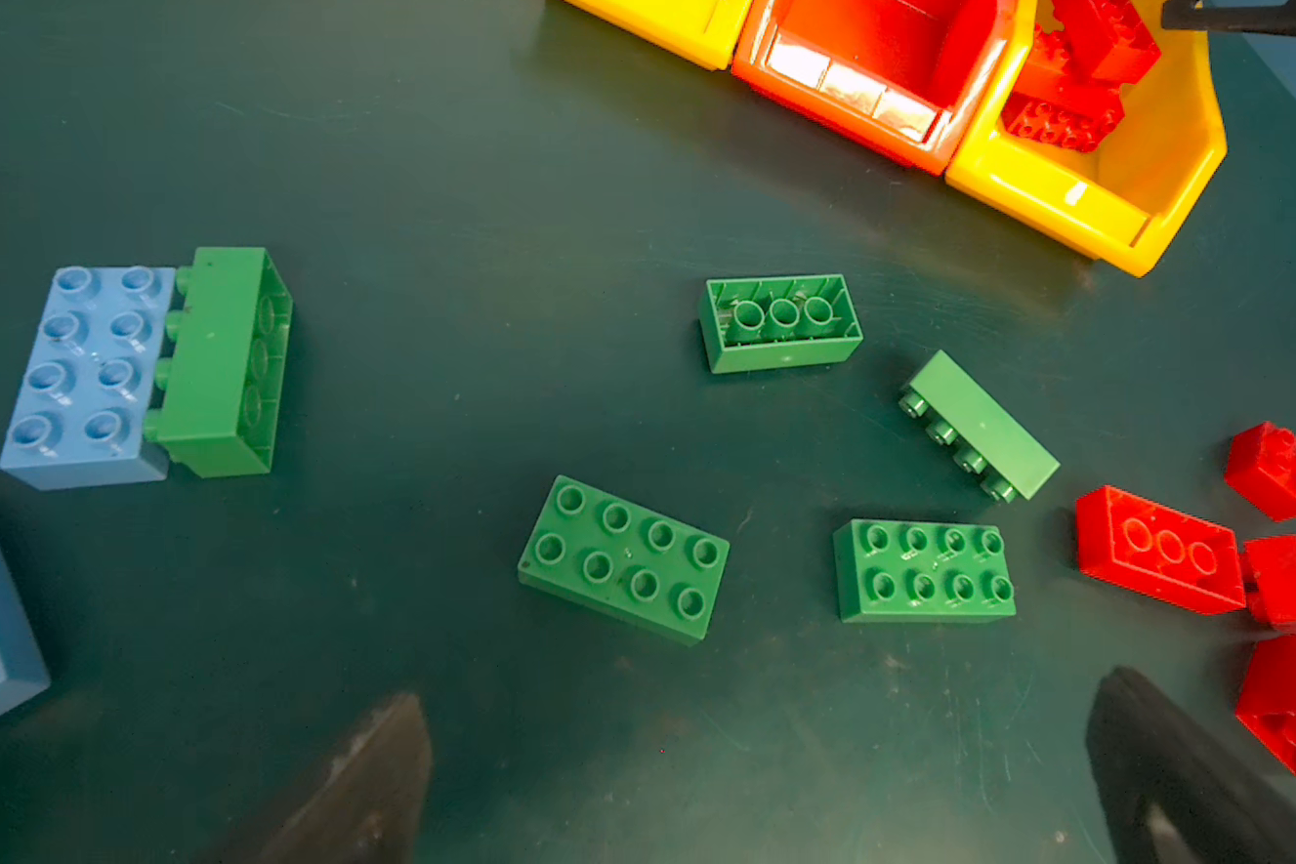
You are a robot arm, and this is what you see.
Q1. Which piece, left or right, would the green brick @ [612, 556] land in if the picture were sliced top to bottom at a point between the blue brick @ [78, 422] and the green brick @ [612, 556]?
A1. right

Q2. If the blue brick @ [78, 422] were moved slightly rightward in the frame, would it get farther from the green brick @ [612, 556] in the image?
A2. no

